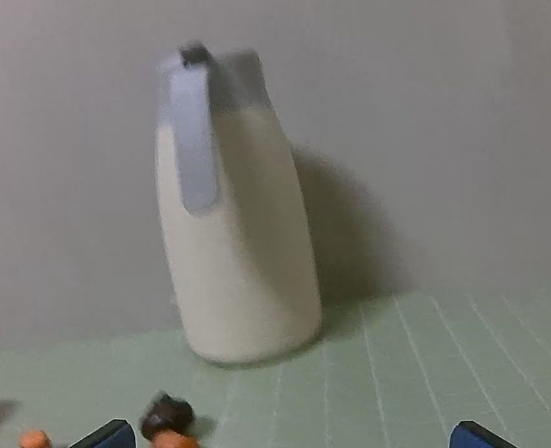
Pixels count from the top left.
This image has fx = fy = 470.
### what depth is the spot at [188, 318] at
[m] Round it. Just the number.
0.41

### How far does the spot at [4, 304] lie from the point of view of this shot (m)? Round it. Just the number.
0.60

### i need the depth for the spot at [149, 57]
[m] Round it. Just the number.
0.51

